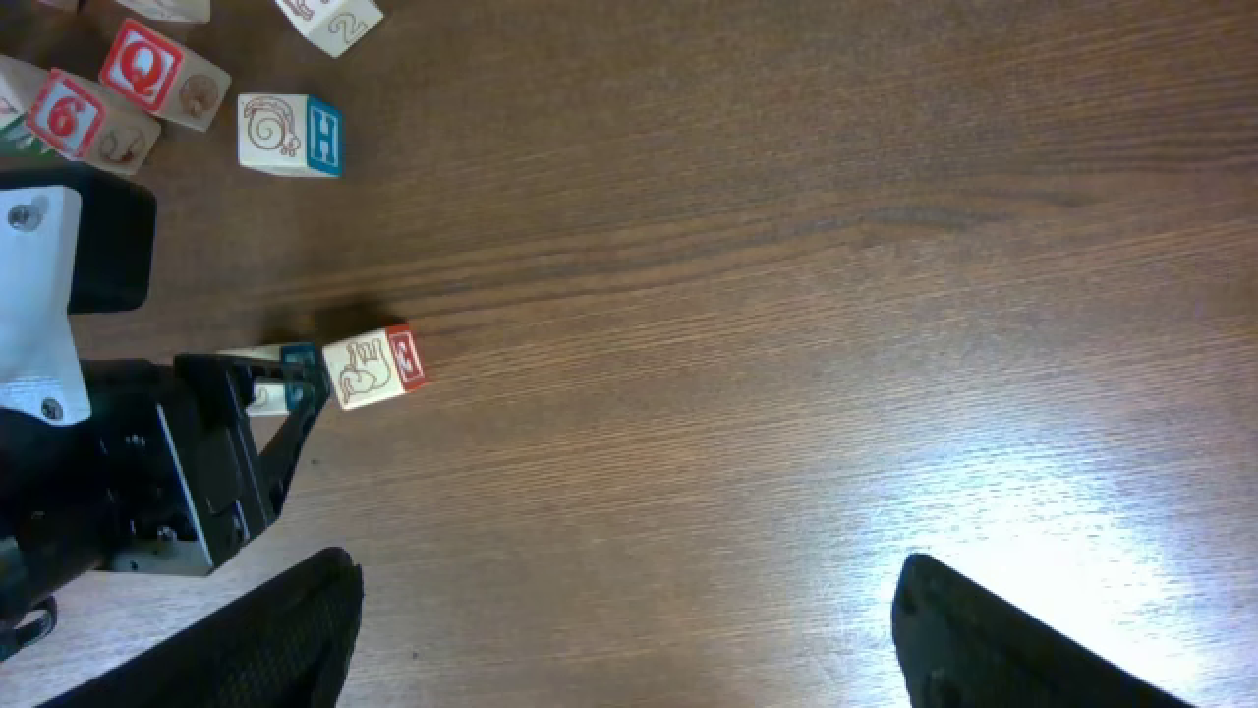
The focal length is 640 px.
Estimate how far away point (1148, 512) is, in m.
0.29
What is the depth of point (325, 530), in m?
0.32
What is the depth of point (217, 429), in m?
0.21
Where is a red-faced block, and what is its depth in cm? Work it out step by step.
Position in the image: (160, 75)
Endpoints: (146, 111), (181, 45)
Size in the image = √((181 - 146)² + (111 - 45)²) = 75 px
True size ≈ 3.3 cm
Distance from the camera = focal length × true size / size in the image = 640 × 3.3 / 75 = 28.2 cm
